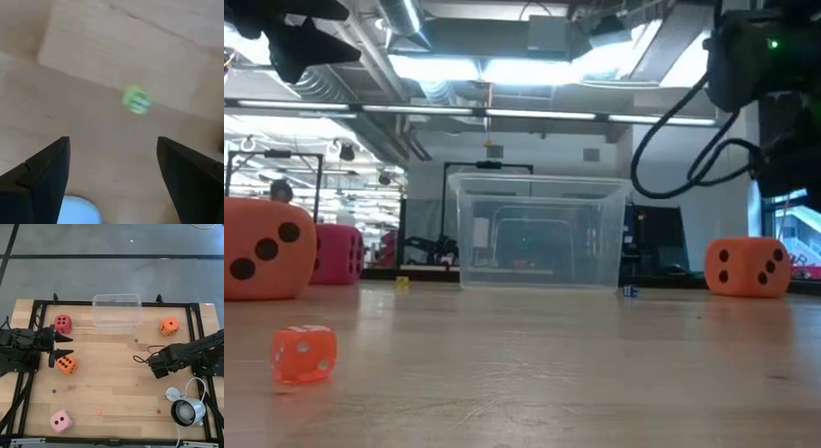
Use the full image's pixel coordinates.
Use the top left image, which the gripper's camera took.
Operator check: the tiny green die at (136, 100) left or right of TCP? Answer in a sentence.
From the hand's current position, the tiny green die at (136, 100) is to the right.
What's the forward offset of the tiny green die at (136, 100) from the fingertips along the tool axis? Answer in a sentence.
The gripper's remaining advance to be level with the tiny green die at (136, 100) is 4.7 cm.
